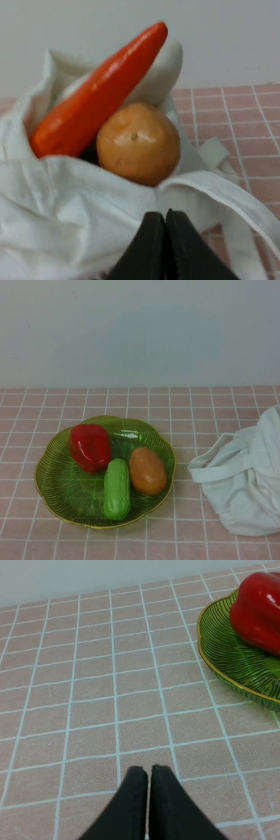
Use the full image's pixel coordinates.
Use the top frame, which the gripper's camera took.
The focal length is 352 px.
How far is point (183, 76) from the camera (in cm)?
59.1
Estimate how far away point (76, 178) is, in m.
0.251
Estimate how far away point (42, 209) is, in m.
0.240
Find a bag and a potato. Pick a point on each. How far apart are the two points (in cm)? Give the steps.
Bag: at (32, 209), depth ≈ 24.1 cm
Potato: at (138, 142), depth ≈ 24.6 cm
Gap in the image plane ≈ 8.5 cm
Depth gap = 24.6 − 24.1 = 0.5 cm
Distance = √(gap in the image plane² + depth gap²) = √(8.5² + 0.5²) = 8.5 cm
